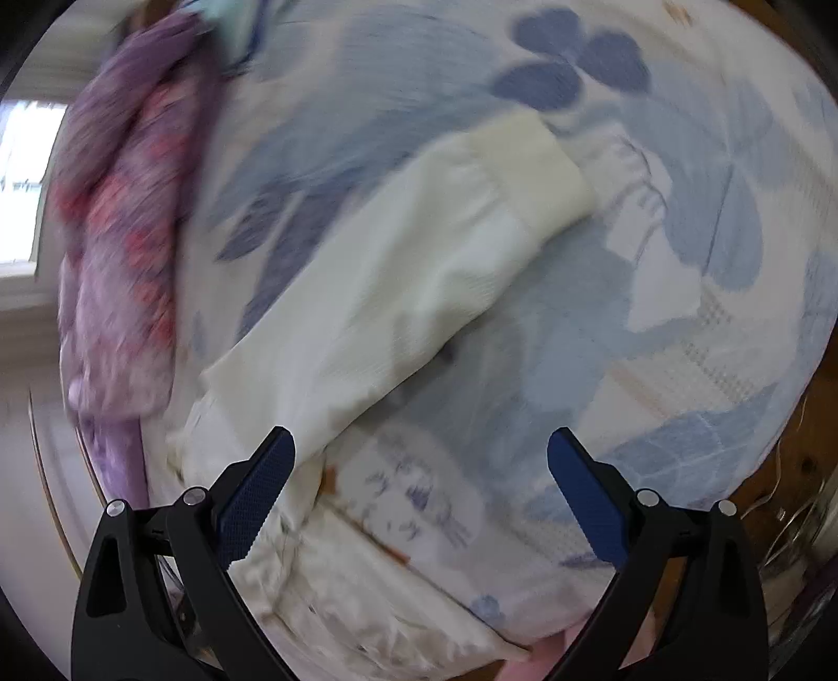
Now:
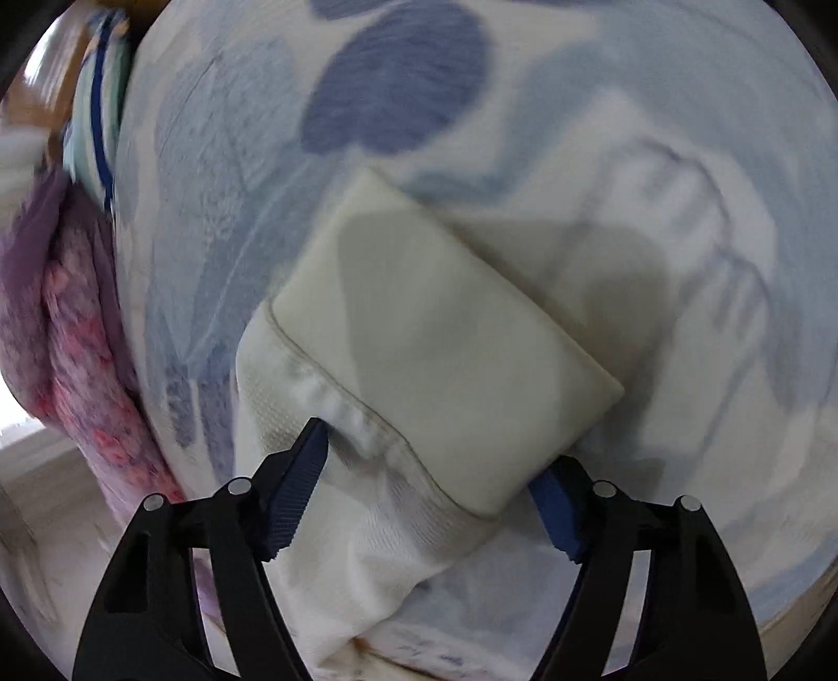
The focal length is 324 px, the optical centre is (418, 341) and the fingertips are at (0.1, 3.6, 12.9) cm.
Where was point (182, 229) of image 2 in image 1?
[357, 96]
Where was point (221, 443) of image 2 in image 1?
[297, 245]
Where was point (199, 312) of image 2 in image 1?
[345, 146]
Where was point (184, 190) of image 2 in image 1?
[369, 76]
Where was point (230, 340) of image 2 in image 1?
[375, 164]
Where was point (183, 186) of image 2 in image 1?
[369, 74]
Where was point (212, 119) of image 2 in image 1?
[417, 48]
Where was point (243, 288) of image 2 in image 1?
[410, 137]
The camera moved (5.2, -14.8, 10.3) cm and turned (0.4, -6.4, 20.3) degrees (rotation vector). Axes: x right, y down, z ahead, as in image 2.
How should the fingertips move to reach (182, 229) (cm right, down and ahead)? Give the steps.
Same point in image 1: (357, 96)
Lens distortion: too large to triangulate
Estimated depth ≈ 18.4 cm
Right of the camera ≈ -17.7 cm
Down from the camera ≈ -8.4 cm
Offset = (right, down, depth) − fingertips = (-17.7, -8.4, 18.4) − (0.1, 3.6, 12.9) = (-17.8, -12.0, 5.5) cm
Would closing now pinch that exact spot? no
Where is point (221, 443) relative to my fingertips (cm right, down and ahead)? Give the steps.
Same point in image 1: (297, 245)
Lens distortion: too large to triangulate
Estimated depth ≈ 23.9 cm
Right of the camera ≈ -17.6 cm
Down from the camera ≈ 9.1 cm
Offset = (right, down, depth) − fingertips = (-17.6, 9.1, 23.9) − (0.1, 3.6, 12.9) = (-17.7, 5.5, 11.0) cm
Would closing now pinch that exact spot? no
